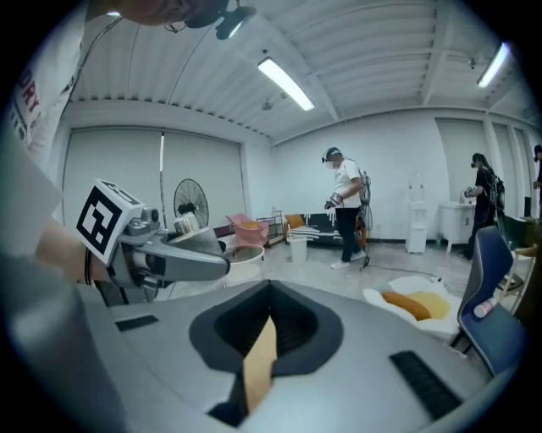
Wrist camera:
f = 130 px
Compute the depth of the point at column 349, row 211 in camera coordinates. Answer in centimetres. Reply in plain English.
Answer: The point at column 349, row 211 sits 150.1 cm from the camera.
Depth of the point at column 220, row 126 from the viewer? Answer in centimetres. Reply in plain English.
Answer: From where the picture was taken, the point at column 220, row 126 is about 218.5 cm away.
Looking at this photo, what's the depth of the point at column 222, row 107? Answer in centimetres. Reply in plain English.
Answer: Along the camera's viewing axis, the point at column 222, row 107 is 184.7 cm out.
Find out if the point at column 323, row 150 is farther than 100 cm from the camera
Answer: Yes.
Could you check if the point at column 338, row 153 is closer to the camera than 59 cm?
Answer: No.
